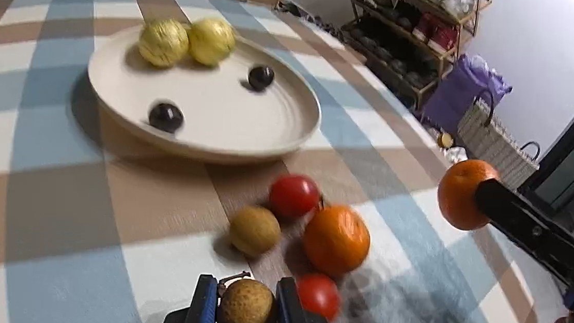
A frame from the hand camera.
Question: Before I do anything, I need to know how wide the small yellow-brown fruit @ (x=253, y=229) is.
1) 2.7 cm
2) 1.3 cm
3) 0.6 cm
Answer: 1) 2.7 cm

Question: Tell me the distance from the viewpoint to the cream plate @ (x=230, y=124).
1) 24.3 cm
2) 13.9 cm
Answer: 1) 24.3 cm

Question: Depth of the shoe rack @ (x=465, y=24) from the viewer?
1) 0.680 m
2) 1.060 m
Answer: 2) 1.060 m

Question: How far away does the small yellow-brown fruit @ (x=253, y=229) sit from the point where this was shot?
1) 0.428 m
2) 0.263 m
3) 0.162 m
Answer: 3) 0.162 m

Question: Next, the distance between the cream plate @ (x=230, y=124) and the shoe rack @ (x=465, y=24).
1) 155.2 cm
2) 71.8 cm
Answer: 1) 155.2 cm

